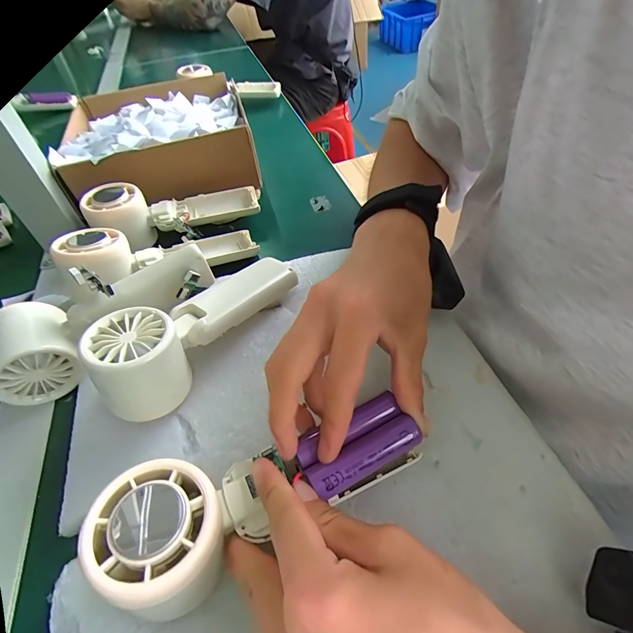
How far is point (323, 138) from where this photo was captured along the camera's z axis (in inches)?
72.47

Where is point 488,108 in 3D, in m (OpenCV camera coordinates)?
(0.114, -0.138, 0.247)

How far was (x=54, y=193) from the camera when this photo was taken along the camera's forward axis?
1.197 ft

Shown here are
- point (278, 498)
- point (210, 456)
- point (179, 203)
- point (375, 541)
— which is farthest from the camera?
point (179, 203)

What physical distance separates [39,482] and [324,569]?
0.691 feet

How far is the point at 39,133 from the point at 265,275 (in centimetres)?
74.5

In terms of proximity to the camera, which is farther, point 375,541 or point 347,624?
point 375,541

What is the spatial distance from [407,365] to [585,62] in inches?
6.31

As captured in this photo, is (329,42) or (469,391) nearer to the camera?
(469,391)

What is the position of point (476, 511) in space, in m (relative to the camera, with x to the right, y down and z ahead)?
(0.086, 0.105, 0.201)

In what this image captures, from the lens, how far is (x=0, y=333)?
0.247 m

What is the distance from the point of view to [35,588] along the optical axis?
200 mm

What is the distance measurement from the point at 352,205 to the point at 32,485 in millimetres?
363

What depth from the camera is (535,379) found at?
0.231m

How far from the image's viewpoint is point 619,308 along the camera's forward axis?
0.178m

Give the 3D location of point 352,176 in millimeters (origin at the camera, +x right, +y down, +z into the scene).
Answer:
(125, -482, 1290)

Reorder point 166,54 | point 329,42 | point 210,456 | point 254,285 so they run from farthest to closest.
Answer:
point 329,42, point 166,54, point 254,285, point 210,456

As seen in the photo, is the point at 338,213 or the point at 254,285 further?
the point at 338,213

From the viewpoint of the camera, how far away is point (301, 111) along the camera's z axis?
1346mm

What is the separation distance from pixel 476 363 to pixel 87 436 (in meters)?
0.262

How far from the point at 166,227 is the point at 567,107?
0.333 m

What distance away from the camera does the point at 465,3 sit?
22.8 centimetres

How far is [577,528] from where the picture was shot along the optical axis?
7.60 inches
